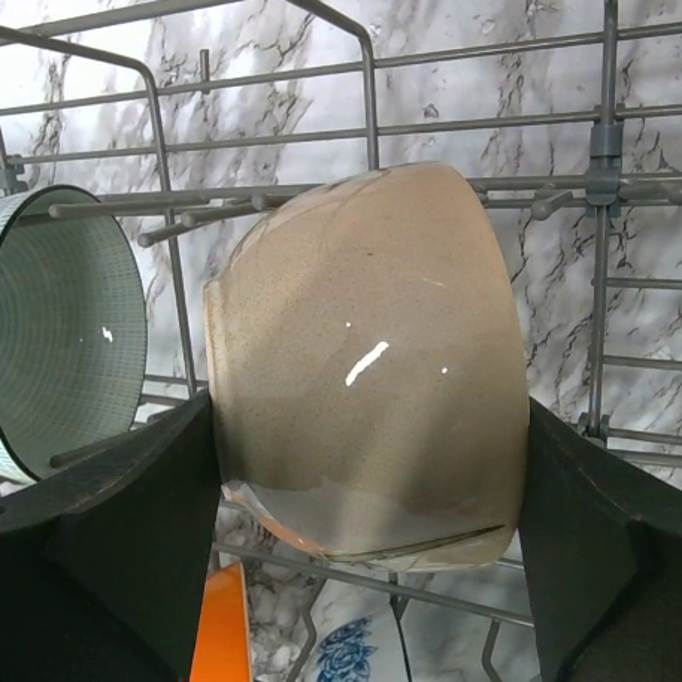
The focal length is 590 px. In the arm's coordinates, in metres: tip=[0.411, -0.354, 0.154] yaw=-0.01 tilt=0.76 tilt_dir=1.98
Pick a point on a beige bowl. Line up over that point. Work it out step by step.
Beige bowl: at (370, 397)
Spot straight below the gripper: (370, 405)
Gap right in the picture ≈ 0.011 m
Gap up in the picture ≈ 0.010 m
Picture right, in the arm's axes = (cos(yaw), sin(yaw)) = (cos(-0.01), sin(-0.01)) = (1.000, -0.010)
Picture up, in the arm's axes = (-sin(yaw), cos(yaw)) = (0.010, 1.000)
Move = gap right × picture right + gap up × picture up = 0.011 × (1.000, -0.010) + 0.010 × (0.010, 1.000) = (0.011, 0.010) m
Goal = tip + move = (0.411, -0.354) + (0.011, 0.010) = (0.422, -0.344) m
Length of the move = √(0.011² + 0.010²) = 0.015 m
Lined up before moving (within 0.02 m)? 0.015 < 0.02, so yes
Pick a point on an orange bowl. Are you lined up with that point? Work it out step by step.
Orange bowl: at (221, 655)
Spot straight below the gripper: (370, 405)
Gap right in the picture ≈ -0.088 m
Gap up in the picture ≈ -0.132 m
Picture right, in the arm's axes = (cos(yaw), sin(yaw)) = (cos(-0.01), sin(-0.01)) = (1.000, -0.010)
Picture up, in the arm's axes = (-sin(yaw), cos(yaw)) = (0.010, 1.000)
Move = gap right × picture right + gap up × picture up = -0.088 × (1.000, -0.010) + (-0.132) × (0.010, 1.000) = (-0.089, -0.131) m
Goal = tip + move = (0.411, -0.354) + (-0.089, -0.131) = (0.322, -0.485) m
Length of the move = √((-0.089)² + (-0.131)²) = 0.158 m
Lined up (within 0.02 m)? 0.158 ≥ 0.02, so no
